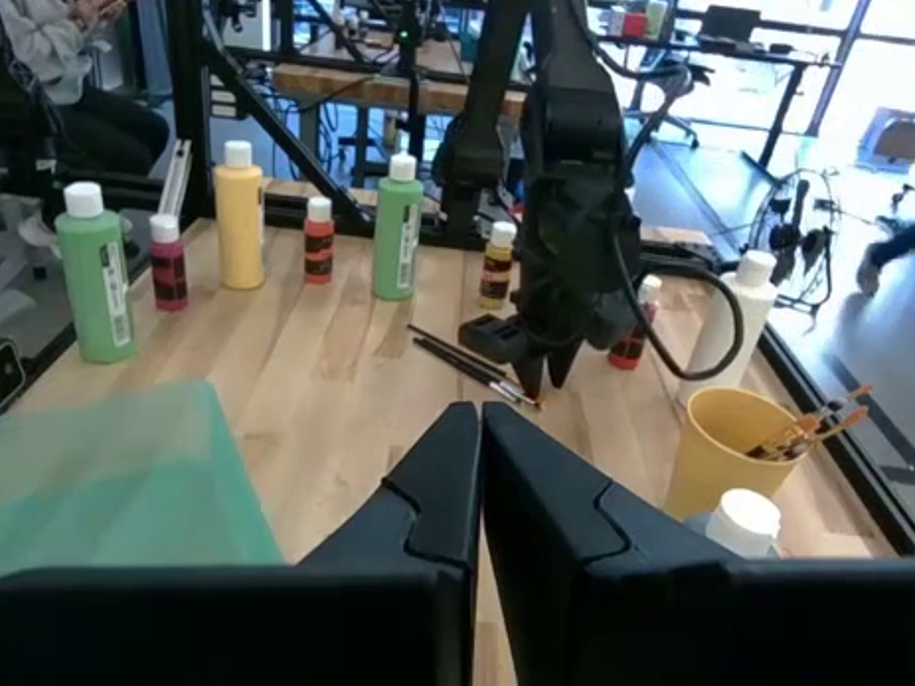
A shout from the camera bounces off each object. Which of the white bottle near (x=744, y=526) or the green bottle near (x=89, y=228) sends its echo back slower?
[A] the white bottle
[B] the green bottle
[B]

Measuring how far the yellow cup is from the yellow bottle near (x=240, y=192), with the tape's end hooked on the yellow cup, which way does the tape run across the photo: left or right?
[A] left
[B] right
[A]

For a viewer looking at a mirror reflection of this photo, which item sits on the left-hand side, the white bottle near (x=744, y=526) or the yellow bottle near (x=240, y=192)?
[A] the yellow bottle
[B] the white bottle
[B]

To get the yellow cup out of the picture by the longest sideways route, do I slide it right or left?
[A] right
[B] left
[B]

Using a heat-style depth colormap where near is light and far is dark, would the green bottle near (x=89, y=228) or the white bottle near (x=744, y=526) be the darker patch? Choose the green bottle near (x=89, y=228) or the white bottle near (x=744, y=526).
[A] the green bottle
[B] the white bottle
[A]

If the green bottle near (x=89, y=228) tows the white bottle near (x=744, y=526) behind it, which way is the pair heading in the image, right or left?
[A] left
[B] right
[A]

